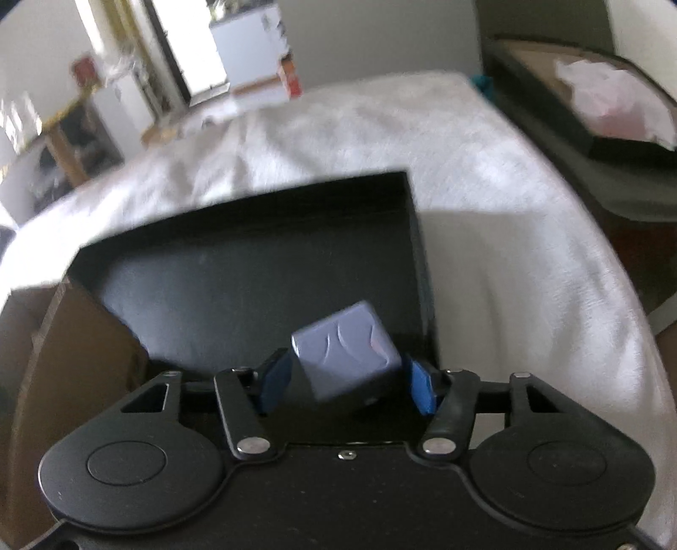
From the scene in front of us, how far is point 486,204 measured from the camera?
22.0 centimetres

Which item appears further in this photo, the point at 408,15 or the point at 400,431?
the point at 408,15

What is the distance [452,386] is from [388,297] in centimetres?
10.7

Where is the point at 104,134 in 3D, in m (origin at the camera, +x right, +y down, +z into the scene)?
(-1.258, -0.743, 1.136)

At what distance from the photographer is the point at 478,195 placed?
0.754ft

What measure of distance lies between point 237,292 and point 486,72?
0.535m

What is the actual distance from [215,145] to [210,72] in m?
2.760

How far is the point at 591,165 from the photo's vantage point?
9.83 inches

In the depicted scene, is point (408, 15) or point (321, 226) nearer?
point (321, 226)

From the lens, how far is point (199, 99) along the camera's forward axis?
2.476 meters

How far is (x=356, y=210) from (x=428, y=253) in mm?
67

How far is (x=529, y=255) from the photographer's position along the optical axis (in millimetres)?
181

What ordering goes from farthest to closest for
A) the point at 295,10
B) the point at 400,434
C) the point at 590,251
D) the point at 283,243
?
the point at 295,10 → the point at 283,243 → the point at 590,251 → the point at 400,434

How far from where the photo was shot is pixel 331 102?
418 mm

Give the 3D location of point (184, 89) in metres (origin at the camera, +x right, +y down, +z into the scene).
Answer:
(-1.604, -1.848, 2.382)

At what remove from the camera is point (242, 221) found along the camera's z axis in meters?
0.252

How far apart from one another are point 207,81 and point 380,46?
217.9 centimetres

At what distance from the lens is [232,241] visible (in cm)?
24.8

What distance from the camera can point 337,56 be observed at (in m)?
1.100

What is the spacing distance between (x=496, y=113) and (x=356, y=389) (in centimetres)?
34.8

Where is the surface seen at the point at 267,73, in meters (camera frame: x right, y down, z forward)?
(-0.630, -1.605, 2.036)

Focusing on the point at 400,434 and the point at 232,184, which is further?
the point at 232,184

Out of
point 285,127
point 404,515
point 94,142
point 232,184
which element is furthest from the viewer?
point 94,142
